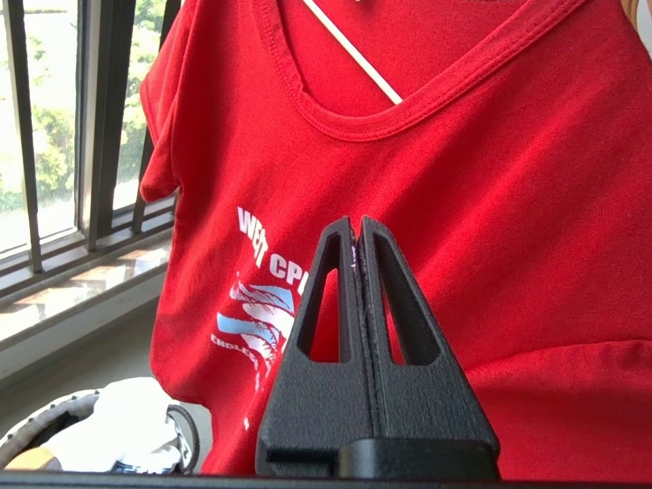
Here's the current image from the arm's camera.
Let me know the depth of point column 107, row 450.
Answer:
0.852 m
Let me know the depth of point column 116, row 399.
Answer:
0.915 m
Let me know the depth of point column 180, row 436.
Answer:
0.894 m
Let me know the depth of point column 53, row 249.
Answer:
1.124 m
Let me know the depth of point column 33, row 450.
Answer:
0.838 m
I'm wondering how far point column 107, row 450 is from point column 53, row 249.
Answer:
0.552 m
